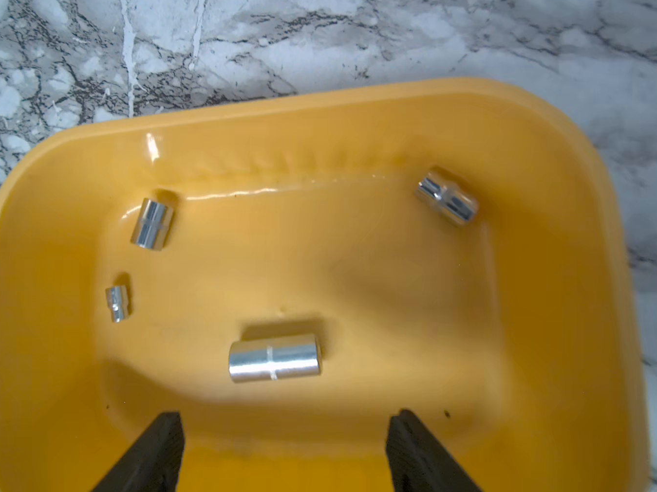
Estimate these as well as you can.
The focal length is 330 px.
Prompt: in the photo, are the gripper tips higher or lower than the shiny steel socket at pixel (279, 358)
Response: Lower

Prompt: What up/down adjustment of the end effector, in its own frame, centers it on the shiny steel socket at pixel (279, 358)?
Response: Down by 3.3 cm

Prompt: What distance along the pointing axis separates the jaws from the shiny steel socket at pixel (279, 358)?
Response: Roughly 6.3 cm

